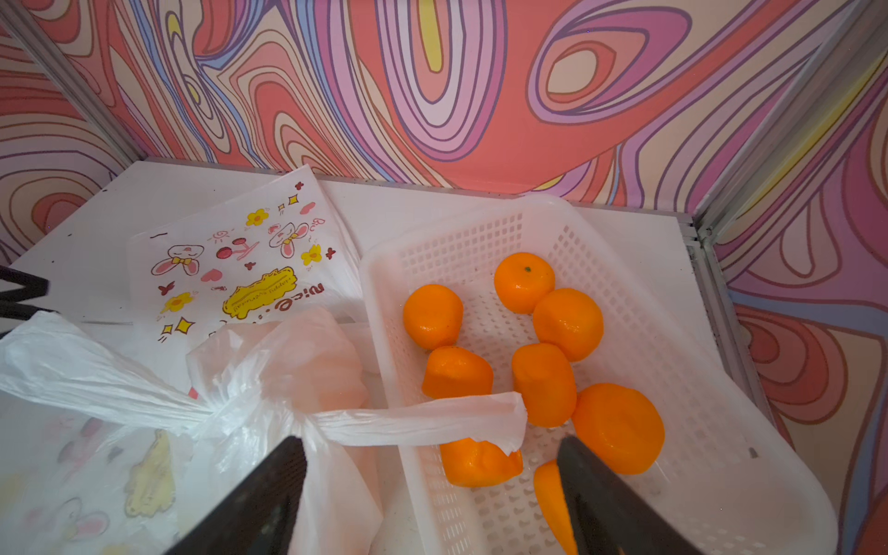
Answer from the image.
What translation, sideways and vertical only, points the jaws at the basket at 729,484?
=> right 23.2 centimetres, down 15.4 centimetres
What distance lies between the orange at 618,422 and the tips of the gripper?
=> 26.1 centimetres
If we only count the gripper's forward direction, how far is the basket from the fingertips?
=> 8.8 centimetres
